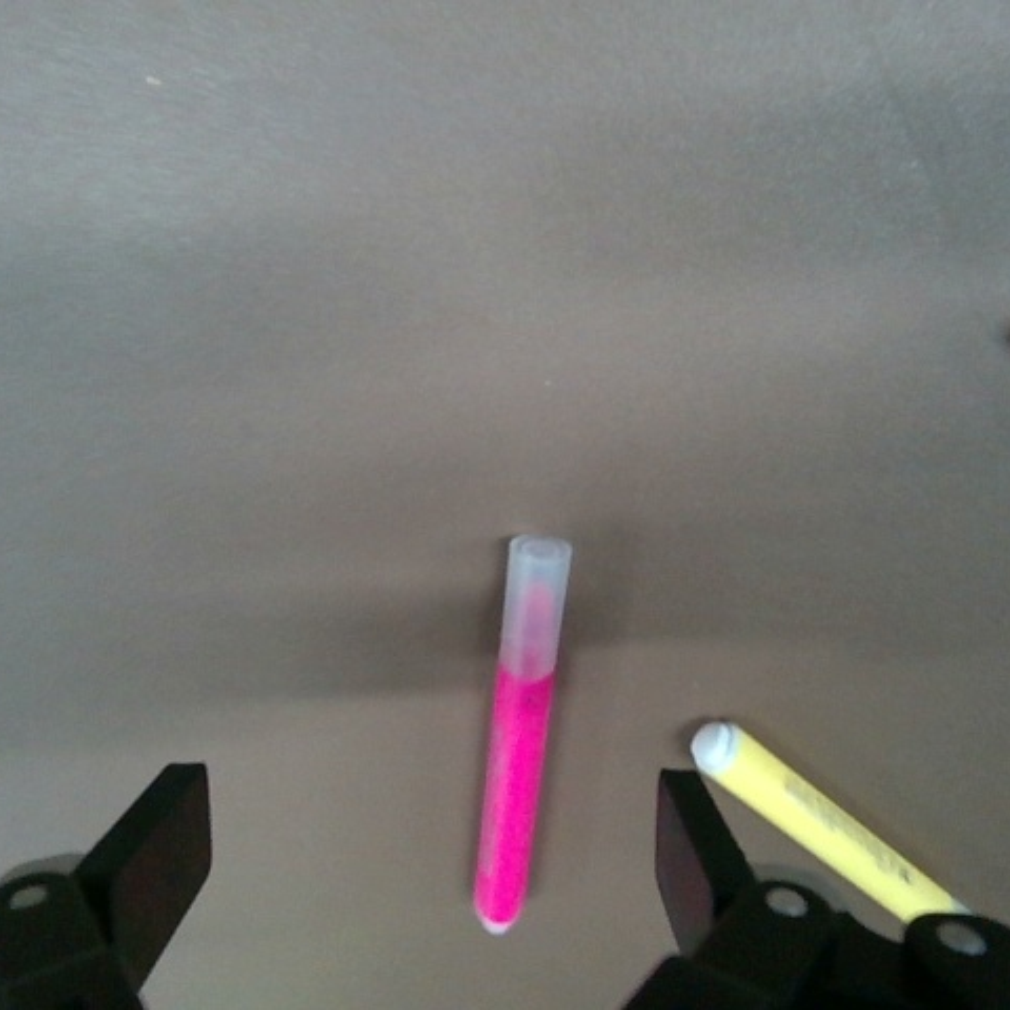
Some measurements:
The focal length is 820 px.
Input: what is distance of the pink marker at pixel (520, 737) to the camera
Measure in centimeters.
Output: 22.5cm.
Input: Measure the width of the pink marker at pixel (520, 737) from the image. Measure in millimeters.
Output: 17mm.
